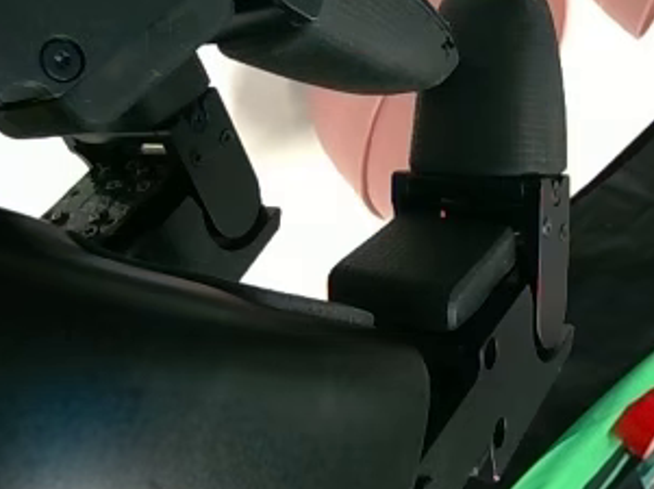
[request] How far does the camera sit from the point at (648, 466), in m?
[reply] It's roughly 1.327 m from the lens.
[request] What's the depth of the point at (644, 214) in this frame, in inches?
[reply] Approximately 40.4 in.
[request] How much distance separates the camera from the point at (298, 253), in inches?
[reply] The depth is 16.7 in.
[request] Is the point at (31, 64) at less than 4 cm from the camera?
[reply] No
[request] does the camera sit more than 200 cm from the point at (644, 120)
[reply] No
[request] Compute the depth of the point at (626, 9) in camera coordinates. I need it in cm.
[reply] 38.9 cm from the camera.
